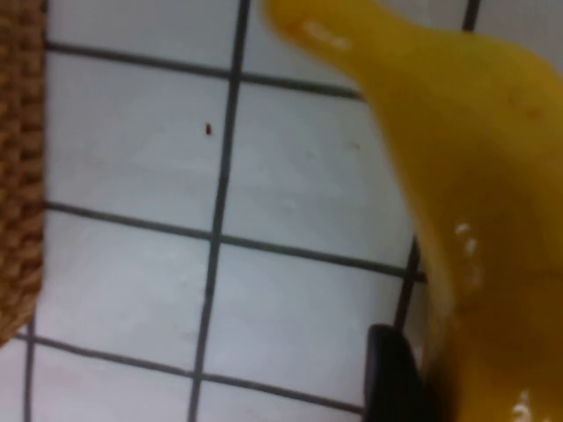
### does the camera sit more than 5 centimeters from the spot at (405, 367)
yes

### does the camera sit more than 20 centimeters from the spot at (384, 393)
no

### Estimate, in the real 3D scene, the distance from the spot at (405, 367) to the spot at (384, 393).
0.4 inches

